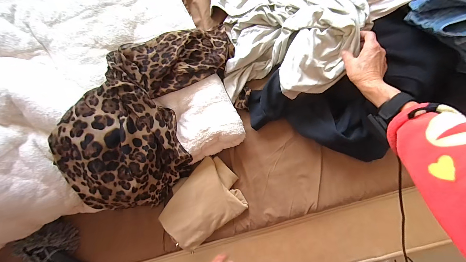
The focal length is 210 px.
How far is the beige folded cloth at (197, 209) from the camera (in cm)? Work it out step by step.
Opposite edges: (168, 234), (235, 174)
Physical span: about 25.9 cm
Span in pixels = sqrt((235 - 168)^2 + (234 - 174)^2) = 90 px
Distance = focal length * physical span / span in pixels = 210 * 25.9 / 90 = 60.4 cm
